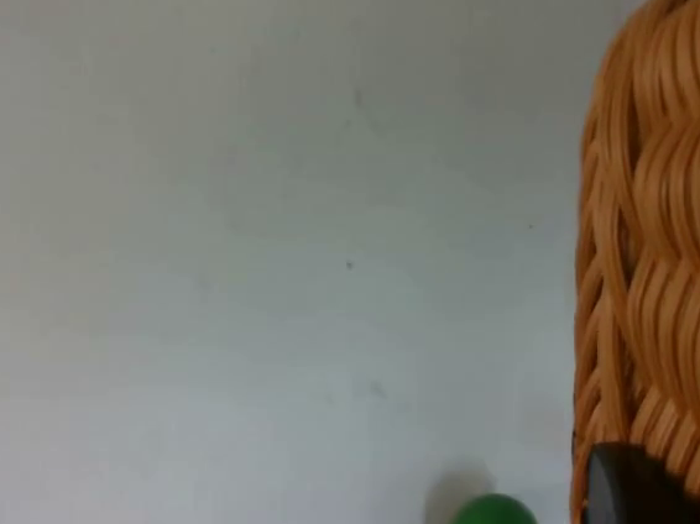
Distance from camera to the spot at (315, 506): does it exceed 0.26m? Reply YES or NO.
YES
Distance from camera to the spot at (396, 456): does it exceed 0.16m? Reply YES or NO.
YES
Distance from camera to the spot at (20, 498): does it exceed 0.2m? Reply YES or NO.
YES
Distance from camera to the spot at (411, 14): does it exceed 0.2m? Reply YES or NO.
YES
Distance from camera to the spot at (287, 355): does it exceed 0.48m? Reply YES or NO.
NO
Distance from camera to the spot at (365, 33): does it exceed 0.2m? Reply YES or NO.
YES
